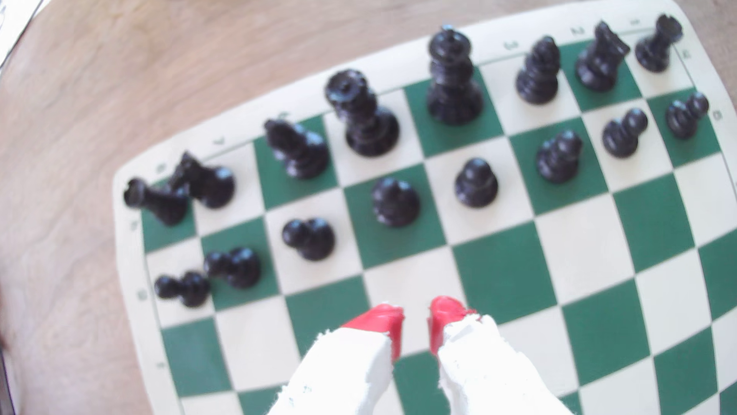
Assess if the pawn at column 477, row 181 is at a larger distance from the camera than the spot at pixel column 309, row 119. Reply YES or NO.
NO
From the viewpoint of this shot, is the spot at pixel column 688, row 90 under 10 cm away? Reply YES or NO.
NO
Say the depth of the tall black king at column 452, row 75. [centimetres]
Roughly 17.0 cm from the viewpoint.
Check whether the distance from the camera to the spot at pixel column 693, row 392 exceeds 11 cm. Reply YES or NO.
YES
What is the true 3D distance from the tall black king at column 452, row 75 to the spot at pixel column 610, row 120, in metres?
Best guess: 0.080 m.
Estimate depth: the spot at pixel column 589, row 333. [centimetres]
It's roughly 17.8 cm from the lens.
